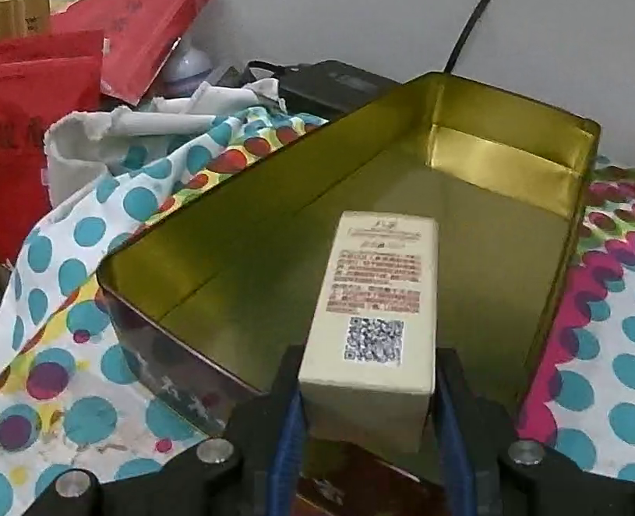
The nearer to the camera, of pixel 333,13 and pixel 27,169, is pixel 27,169.
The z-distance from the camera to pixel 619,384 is 0.197 metres.
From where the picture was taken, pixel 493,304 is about 0.241 metres away.
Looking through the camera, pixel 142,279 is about 0.194 metres away.
